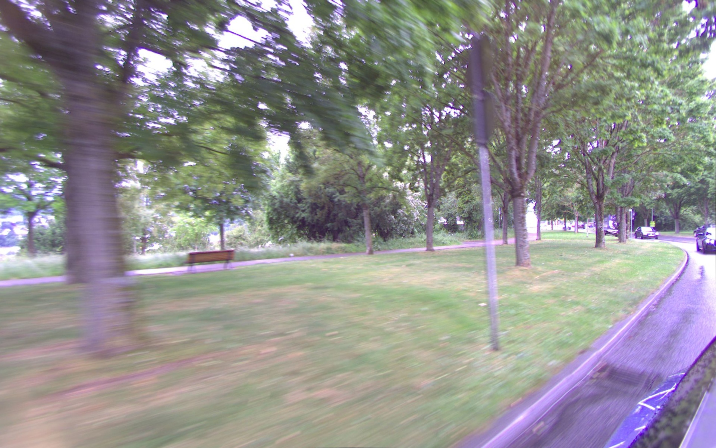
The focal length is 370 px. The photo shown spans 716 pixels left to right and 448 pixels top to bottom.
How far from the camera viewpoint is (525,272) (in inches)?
384

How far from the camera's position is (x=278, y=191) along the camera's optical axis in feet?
85.9

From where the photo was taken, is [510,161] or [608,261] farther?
[608,261]

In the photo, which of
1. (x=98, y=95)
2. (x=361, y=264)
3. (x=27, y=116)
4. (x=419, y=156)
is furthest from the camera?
(x=419, y=156)

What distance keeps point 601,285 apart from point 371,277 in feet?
17.5

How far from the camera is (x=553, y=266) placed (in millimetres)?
11368

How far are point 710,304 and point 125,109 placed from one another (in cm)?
993

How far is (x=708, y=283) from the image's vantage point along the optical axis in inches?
375

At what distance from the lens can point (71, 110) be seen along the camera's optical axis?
3197 mm

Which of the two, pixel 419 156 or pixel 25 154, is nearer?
pixel 25 154

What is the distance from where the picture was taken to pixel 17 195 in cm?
1962

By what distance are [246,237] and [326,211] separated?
1134 cm

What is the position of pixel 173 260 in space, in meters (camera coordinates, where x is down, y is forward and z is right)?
(1.80, 16.96, -8.22)

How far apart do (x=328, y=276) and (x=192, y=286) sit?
9.90ft

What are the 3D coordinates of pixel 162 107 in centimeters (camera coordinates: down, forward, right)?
(-113, 389, -200)

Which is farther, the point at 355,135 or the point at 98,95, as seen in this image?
the point at 355,135

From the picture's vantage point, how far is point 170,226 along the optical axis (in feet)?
126

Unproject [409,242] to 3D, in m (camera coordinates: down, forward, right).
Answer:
(1.60, 27.42, 4.18)

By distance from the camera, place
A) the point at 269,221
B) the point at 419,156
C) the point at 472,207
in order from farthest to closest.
the point at 472,207, the point at 269,221, the point at 419,156

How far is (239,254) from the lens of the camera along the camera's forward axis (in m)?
19.2

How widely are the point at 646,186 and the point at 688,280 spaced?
18962 millimetres

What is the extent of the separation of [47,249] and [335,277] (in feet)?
109

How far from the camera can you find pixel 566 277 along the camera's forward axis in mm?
9197
